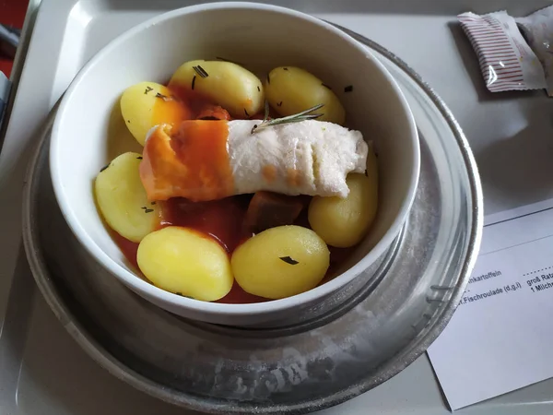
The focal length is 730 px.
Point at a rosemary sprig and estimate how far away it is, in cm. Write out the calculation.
Pixel: (288, 118)
Edges: (253, 125), (323, 105)
Size in the image = √((323 − 253)² + (125 − 105)²) = 73 px
Real size ≈ 3.6 cm
Distance = focal length × real size ÷ size in the image = 730 × 3.6 ÷ 73 = 36.0 cm
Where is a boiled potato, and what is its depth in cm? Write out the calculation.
Pixel: (280, 262)
Edges: (232, 271), (329, 253)
Size in the image = √((329 − 232)² + (271 − 253)²) = 99 px
Real size ≈ 4.5 cm
Distance = focal length × real size ÷ size in the image = 730 × 4.5 ÷ 99 = 33.2 cm
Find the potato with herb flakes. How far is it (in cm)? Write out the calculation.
Pixel: (347, 209)
Edges: (324, 241), (377, 167)
Size in the image = √((377 − 324)² + (241 − 167)²) = 91 px
Real size ≈ 4.4 cm
Distance = focal length × real size ÷ size in the image = 730 × 4.4 ÷ 91 = 35.3 cm
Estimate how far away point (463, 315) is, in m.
0.398
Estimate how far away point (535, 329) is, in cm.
39.7
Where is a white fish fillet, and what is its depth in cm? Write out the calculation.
Pixel: (275, 160)
Edges: (144, 177), (367, 151)
Size in the image = √((367 − 144)² + (177 − 151)²) = 225 px
Real size ≈ 10.9 cm
Distance = focal length × real size ÷ size in the image = 730 × 10.9 ÷ 225 = 35.4 cm
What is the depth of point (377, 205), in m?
0.364
